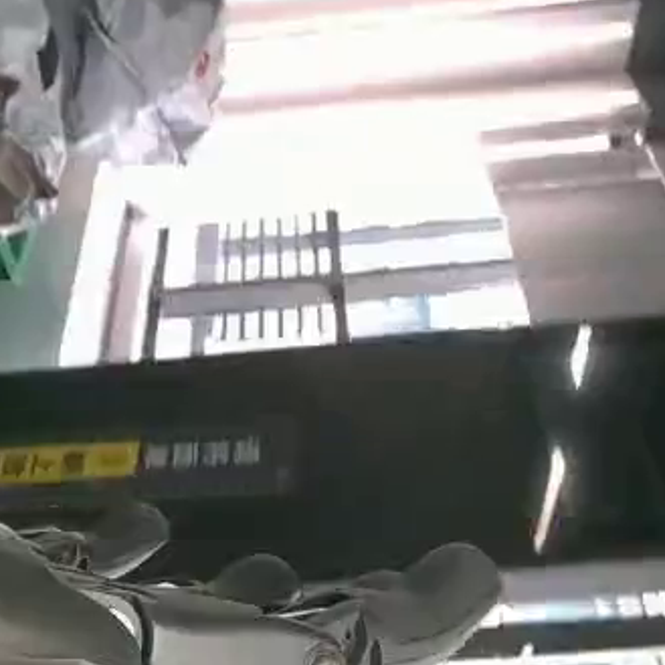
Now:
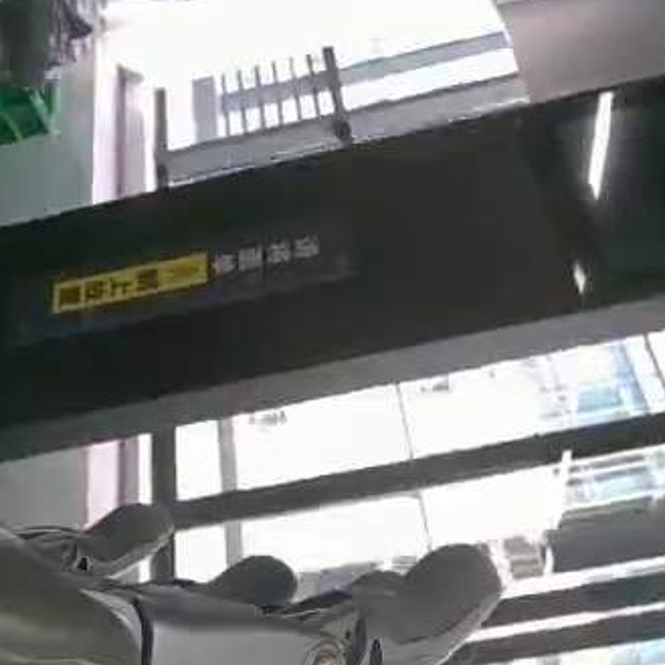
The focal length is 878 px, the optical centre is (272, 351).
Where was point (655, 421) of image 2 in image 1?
[624, 625]
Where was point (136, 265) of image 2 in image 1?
[64, 444]
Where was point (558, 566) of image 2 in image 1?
out of view
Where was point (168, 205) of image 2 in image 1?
[106, 384]
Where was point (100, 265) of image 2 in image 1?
[25, 438]
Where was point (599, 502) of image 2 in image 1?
out of view
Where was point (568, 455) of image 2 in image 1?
[530, 650]
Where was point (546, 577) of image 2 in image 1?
out of view
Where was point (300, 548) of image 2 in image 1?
out of view
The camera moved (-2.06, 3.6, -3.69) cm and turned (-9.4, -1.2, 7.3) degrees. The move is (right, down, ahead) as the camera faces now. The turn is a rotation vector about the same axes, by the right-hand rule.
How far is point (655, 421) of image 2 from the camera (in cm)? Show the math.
In image 1: (624, 625)
Lens distortion: small
Corrected for the turn = (624, 625) rotated by (9.4, 1.2, -7.3) degrees = (656, 429)
Disparity in y = 429 - 421 = 8 px, too small to triangulate
Depth ≈ 325.2 cm
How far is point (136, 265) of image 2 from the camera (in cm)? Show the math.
In image 1: (64, 444)
Lens distortion: small
Corrected for the turn = (64, 444) rotated by (9.4, 1.2, -7.3) degrees = (89, 324)
Disparity in y = 324 - 265 = 59 px
Pixels from centre = 324 - 351 = -27 px
Depth = (focal length × move down - pixels from centre × move ahead) / disparity = (878 × 3.6 - (-27) × (-3.69)) / 59 = (3160.8 - 99.63) / 59 = 3061.17 / 59 = 51.9 cm
